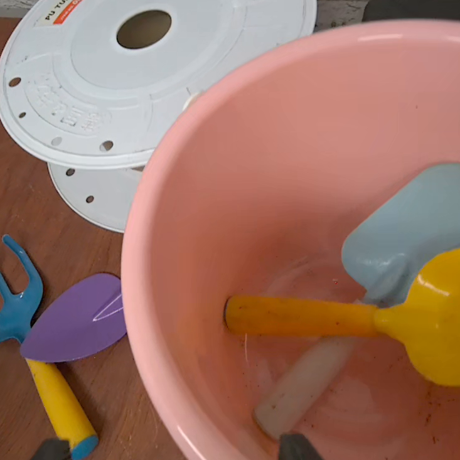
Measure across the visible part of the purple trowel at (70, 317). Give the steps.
Real size ≈ 6.0 cm
Edge pixels: (59, 297), (92, 354)
Size in the image = √((92 − 59)² + (354 − 297)²) = 66 px
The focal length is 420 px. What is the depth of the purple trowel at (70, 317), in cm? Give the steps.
Distance = focal length × real size ÷ size in the image = 420 × 6.0 ÷ 66 = 38.2 cm
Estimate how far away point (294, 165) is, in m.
0.267
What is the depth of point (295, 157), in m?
0.262
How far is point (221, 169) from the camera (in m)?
0.241
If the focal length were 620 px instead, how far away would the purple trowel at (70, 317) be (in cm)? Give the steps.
Distance = focal length × real size ÷ size in the image = 620 × 6.0 ÷ 66 = 56.4 cm
